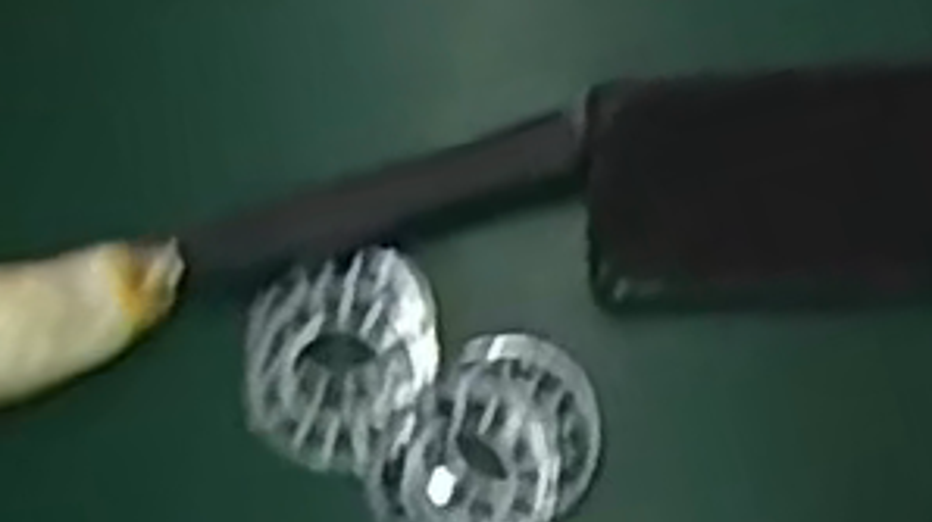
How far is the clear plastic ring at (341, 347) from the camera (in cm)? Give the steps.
Edges: (355, 251), (355, 474)
Real size ≈ 7.1 cm
Size in pixels = 474 - 251 = 223 px
Focal length ≈ 1850 px
Distance = focal length × real size / size in pixels = 1850 × 7.1 / 223 = 58.9 cm
